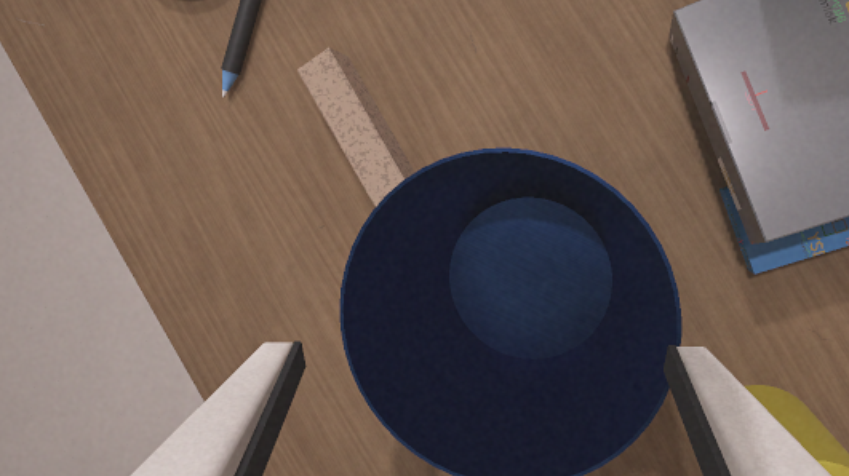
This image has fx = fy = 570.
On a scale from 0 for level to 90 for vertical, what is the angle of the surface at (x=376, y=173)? 0°
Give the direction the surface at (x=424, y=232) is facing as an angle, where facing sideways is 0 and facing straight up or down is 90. 16°
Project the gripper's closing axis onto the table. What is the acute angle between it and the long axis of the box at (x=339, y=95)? 59°
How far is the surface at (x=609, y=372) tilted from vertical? 16°
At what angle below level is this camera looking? 72°
